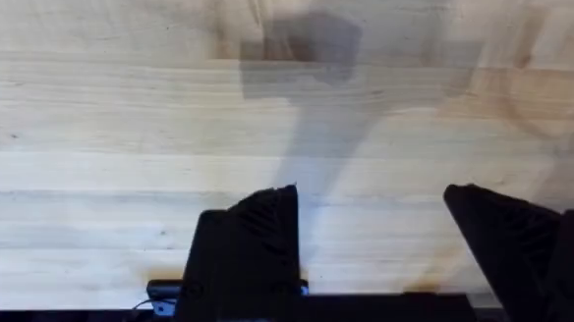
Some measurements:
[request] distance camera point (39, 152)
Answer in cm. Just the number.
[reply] 32
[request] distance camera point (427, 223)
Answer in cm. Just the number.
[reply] 39
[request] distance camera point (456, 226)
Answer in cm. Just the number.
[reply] 39
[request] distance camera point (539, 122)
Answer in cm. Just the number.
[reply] 31
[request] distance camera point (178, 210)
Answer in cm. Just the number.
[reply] 37
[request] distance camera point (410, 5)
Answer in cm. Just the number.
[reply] 25
